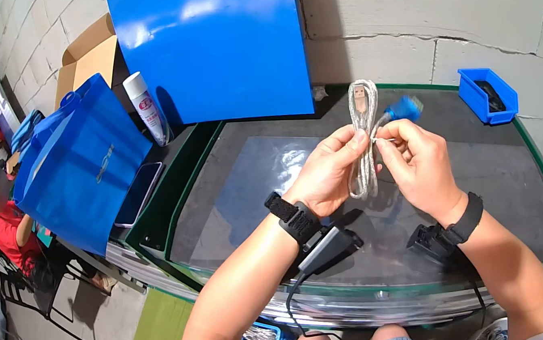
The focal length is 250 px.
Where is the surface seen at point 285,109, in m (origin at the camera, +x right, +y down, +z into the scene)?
(0.027, -0.122, 0.493)

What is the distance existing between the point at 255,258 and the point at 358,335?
903 mm

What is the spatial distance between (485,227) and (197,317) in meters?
0.35

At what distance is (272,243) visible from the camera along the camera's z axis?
0.27 metres

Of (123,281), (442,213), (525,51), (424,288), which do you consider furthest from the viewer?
(123,281)

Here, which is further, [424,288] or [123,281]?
[123,281]

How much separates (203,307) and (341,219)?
223 millimetres

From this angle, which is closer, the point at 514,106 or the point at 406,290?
the point at 406,290

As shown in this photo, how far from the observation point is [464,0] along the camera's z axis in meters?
0.31

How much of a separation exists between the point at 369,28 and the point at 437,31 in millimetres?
159

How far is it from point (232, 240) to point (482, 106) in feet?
1.78

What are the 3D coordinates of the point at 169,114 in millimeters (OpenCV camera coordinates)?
(-273, -141, 607)

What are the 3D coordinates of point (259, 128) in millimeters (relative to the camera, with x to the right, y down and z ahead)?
(-27, -91, 545)

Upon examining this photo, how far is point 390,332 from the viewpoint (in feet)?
1.64

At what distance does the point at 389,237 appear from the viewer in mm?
299

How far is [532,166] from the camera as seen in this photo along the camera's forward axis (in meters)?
0.27

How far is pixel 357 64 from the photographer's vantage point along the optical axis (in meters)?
0.53

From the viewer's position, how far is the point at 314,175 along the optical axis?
26.4 cm

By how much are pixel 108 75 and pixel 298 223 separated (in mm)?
633

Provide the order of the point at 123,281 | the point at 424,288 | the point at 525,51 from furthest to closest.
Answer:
the point at 123,281
the point at 525,51
the point at 424,288

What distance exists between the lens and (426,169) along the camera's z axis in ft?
0.69

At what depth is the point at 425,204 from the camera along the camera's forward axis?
0.22 meters

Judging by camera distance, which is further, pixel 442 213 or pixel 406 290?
pixel 406 290
